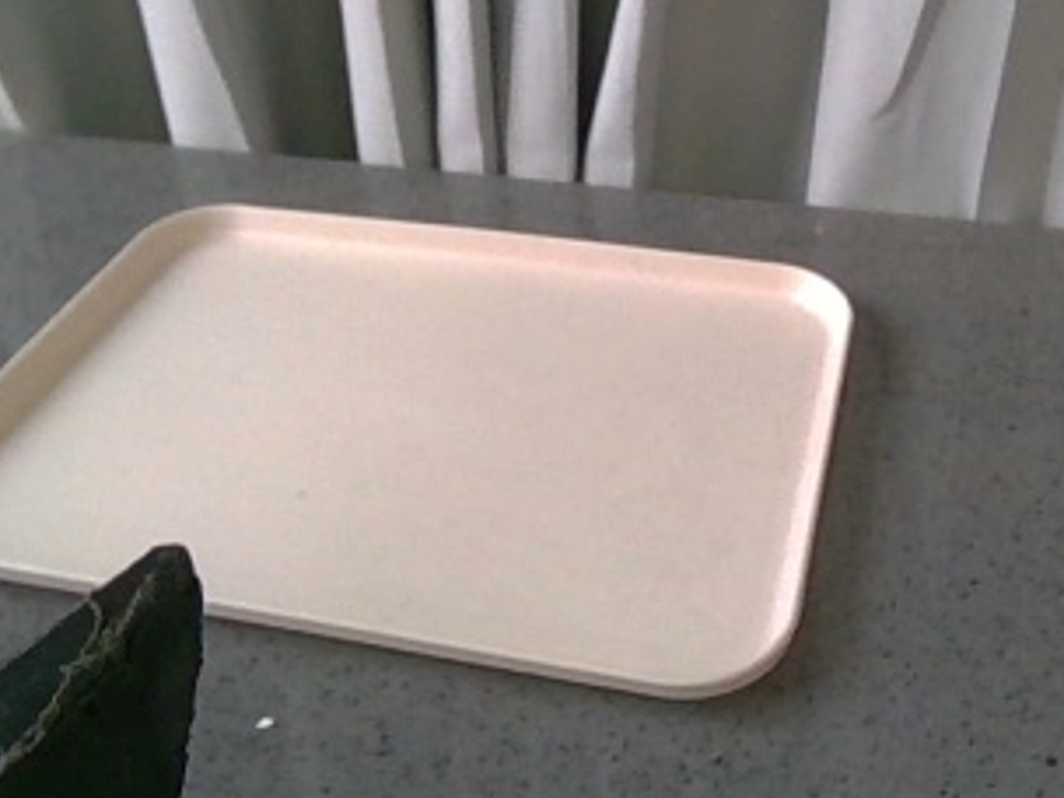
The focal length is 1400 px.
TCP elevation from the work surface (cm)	24.2
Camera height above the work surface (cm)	31.4
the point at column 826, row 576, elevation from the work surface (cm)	0.0
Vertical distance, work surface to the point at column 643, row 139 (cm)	2.7
